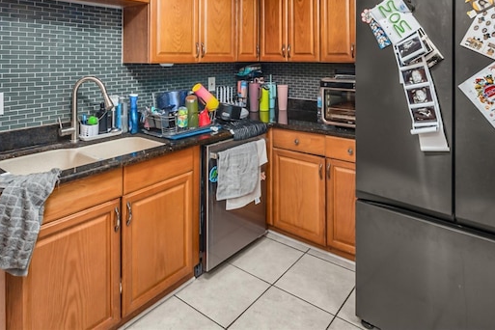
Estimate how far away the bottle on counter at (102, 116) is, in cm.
224.8
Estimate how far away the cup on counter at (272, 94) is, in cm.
322.3
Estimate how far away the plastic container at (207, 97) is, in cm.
262.3
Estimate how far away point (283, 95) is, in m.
3.246
